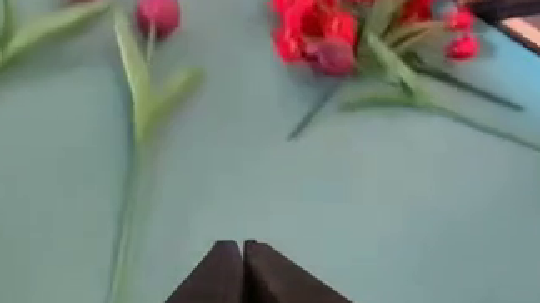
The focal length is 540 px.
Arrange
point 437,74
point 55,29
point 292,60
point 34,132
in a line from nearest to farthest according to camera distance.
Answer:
point 34,132
point 55,29
point 292,60
point 437,74

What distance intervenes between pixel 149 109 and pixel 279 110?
11.7 cm

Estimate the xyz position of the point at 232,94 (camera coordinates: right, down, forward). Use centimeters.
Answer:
(-3.0, -4.4, 42.0)

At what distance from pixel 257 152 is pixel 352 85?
0.490 ft

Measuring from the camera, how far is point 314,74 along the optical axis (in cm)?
48.6

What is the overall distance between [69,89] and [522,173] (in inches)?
16.30

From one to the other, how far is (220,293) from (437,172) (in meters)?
0.420

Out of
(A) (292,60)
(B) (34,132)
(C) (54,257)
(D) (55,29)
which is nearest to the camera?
(C) (54,257)

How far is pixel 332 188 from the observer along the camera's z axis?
15.86 inches

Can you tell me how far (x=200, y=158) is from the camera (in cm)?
36.2

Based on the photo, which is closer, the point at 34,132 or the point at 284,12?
the point at 34,132

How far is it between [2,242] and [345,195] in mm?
239

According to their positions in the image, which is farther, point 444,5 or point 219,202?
point 444,5

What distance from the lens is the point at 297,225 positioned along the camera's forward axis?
1.192 feet

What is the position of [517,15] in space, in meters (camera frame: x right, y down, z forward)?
(0.274, -0.152, 0.652)

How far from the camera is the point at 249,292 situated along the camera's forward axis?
0.089 metres

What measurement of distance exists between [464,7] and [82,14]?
1.509 feet

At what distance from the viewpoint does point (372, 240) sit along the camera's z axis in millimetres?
387

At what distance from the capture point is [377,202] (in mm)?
416

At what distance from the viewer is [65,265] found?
0.885 feet

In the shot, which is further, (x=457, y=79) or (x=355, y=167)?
(x=457, y=79)

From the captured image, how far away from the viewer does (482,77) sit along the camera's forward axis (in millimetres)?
622

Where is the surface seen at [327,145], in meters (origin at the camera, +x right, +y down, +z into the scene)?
(0.043, -0.004, 0.431)
